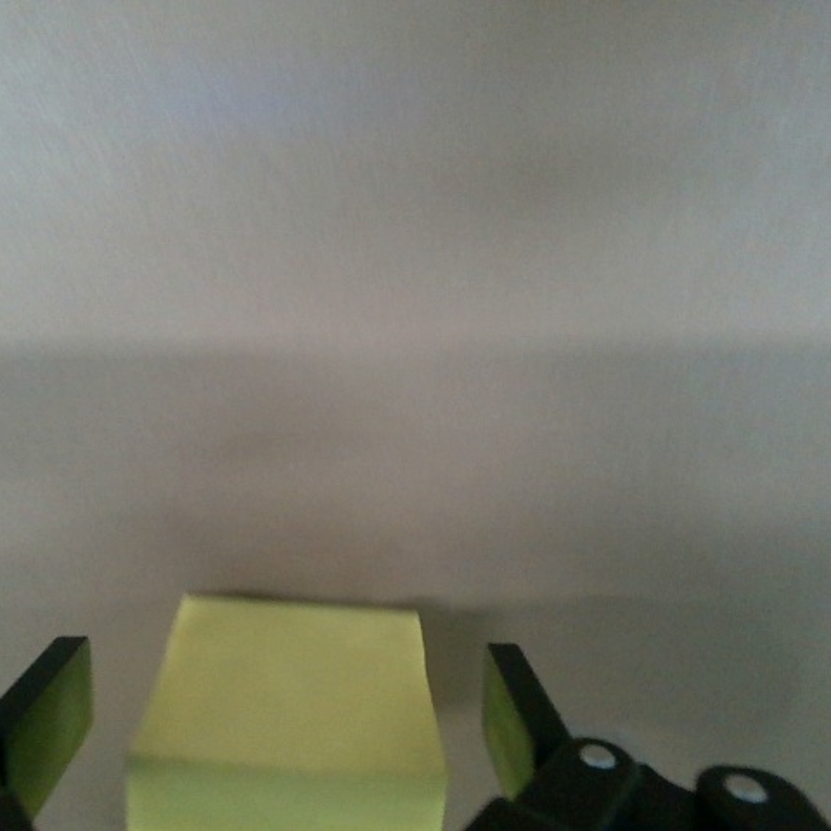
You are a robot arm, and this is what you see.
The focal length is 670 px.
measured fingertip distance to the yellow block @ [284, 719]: 2.9 cm
